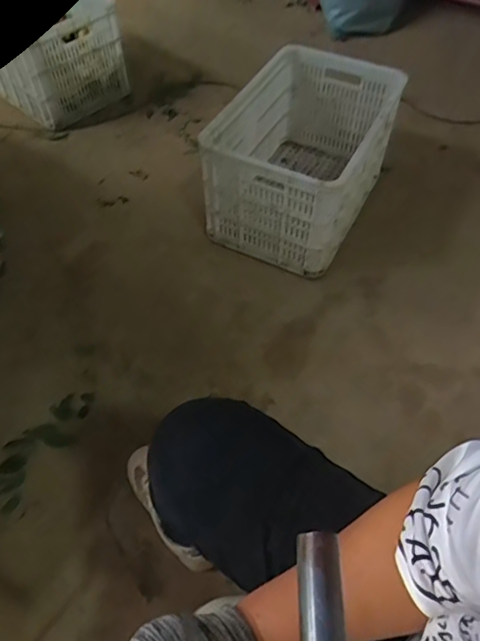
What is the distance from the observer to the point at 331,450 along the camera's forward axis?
1.04 metres

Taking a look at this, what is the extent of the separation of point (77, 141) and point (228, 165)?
2.293 ft

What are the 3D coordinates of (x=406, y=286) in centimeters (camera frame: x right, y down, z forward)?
(43.0, -8.8, 130.3)

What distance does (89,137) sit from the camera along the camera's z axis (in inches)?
63.20

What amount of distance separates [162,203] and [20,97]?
64.7 cm

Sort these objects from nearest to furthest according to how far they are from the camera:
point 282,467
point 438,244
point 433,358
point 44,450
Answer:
1. point 282,467
2. point 44,450
3. point 433,358
4. point 438,244

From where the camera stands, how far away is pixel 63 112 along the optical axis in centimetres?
161.4

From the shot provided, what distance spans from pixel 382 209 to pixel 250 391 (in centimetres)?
70.0

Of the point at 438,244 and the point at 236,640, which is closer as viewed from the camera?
the point at 236,640

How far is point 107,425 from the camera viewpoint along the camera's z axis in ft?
3.42

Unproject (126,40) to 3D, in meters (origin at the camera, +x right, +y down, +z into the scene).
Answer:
(-0.412, -1.016, 1.826)

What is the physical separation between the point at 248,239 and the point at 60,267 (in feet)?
1.72

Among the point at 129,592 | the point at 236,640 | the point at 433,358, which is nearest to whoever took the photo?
the point at 236,640

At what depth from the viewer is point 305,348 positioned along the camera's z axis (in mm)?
1142

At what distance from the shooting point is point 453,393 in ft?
3.62

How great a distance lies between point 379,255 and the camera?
4.419 feet

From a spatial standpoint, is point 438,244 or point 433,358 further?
point 438,244

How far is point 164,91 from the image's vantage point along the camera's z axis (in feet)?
5.71

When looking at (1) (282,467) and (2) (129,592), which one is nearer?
(1) (282,467)

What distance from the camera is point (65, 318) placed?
1291 millimetres

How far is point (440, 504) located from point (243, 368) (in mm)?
807

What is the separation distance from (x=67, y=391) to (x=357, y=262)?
804 mm

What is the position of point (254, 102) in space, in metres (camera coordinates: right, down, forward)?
(0.036, -0.554, 1.281)
